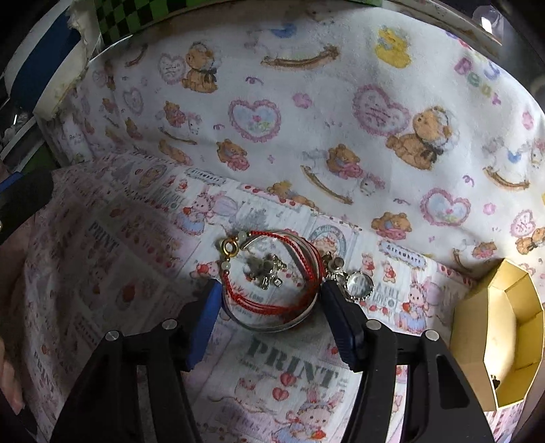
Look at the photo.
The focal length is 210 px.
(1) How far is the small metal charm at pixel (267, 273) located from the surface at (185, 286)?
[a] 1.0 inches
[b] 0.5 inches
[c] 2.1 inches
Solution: c
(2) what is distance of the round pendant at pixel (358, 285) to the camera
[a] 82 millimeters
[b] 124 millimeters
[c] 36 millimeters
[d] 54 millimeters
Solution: b
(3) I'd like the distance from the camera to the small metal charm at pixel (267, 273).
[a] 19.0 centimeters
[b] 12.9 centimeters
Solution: b
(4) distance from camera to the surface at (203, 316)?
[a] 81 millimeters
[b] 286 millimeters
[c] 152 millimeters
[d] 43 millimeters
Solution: a
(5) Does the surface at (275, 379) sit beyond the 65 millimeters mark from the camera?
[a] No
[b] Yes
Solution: b
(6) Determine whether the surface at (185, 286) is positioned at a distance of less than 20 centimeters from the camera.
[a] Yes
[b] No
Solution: a
